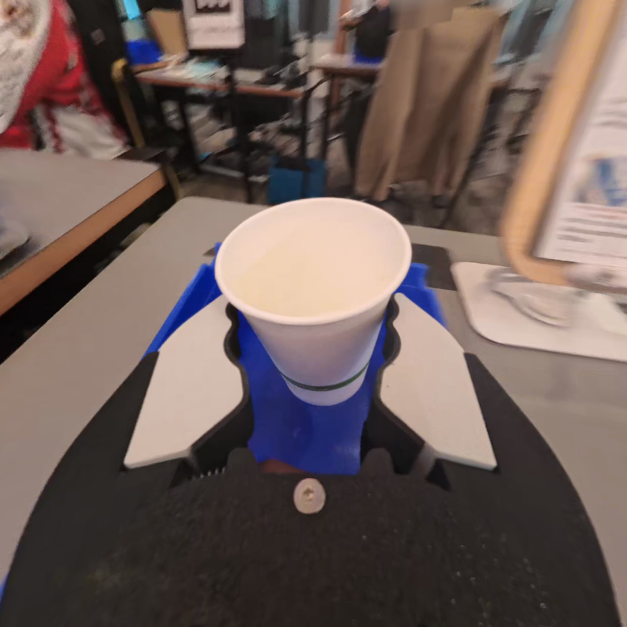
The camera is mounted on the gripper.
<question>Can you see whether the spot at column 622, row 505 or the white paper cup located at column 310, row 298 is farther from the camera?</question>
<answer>The spot at column 622, row 505</answer>
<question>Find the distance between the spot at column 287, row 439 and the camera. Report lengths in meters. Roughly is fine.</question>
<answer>About 0.24 meters</answer>
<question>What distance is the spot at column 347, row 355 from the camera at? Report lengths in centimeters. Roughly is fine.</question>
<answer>About 13 centimeters</answer>
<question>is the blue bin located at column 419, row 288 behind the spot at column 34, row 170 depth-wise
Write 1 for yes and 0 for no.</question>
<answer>0</answer>
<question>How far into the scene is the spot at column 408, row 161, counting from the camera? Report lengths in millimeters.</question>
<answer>About 1525 millimeters</answer>
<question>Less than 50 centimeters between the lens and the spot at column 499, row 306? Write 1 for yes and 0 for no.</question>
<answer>1</answer>
